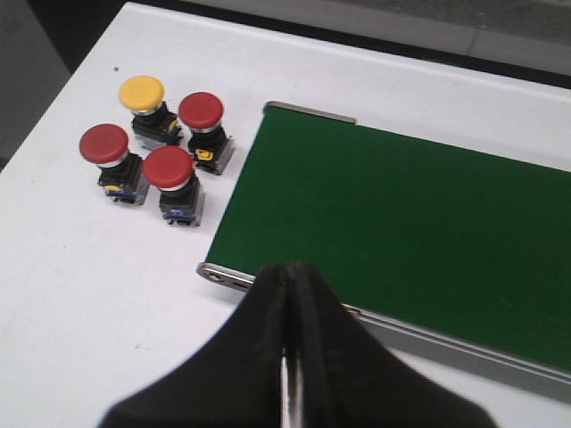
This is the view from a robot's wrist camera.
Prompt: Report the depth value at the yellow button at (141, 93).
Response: ~37.2 cm.

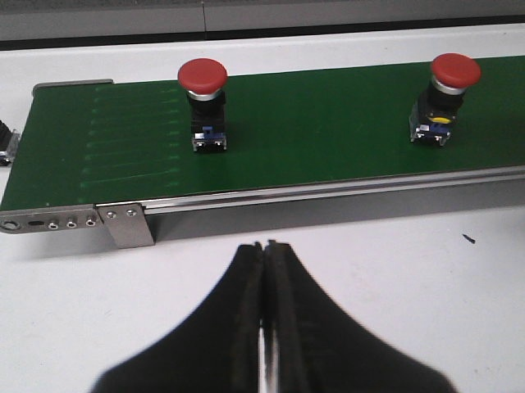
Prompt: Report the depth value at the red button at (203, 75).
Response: ~30.8 cm.

